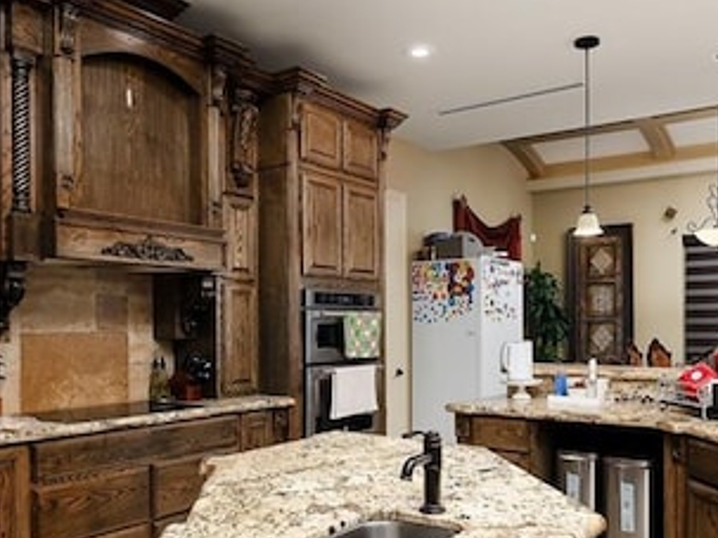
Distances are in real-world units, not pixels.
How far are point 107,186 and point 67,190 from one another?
34 cm

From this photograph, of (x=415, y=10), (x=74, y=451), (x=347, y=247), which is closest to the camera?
(x=74, y=451)

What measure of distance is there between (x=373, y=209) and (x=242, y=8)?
151 centimetres

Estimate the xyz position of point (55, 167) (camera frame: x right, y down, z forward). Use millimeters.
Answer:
(-1267, -414, 3074)

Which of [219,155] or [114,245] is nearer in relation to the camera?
[114,245]

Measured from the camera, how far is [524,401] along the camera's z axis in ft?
11.7

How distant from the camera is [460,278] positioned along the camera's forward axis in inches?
219

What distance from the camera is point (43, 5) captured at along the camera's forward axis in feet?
10.2

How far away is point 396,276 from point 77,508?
3529mm

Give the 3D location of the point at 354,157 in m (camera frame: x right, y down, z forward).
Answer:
(-0.02, -0.69, 4.53)

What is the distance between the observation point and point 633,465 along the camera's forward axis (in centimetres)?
310

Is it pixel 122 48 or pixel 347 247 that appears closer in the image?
pixel 122 48

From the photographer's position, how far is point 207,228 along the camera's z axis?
3681 mm

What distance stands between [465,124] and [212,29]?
2.32 m

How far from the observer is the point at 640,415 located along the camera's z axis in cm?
302

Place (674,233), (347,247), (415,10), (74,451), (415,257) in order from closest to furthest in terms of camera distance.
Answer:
(74,451) < (415,10) < (347,247) < (415,257) < (674,233)

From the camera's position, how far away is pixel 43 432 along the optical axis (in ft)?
9.10

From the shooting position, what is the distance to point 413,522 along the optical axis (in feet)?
4.92

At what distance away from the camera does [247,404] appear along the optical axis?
3.62 m

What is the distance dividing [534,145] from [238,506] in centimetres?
656

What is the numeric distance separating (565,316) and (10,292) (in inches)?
231

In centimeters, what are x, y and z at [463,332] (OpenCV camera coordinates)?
(84, 52, 550)
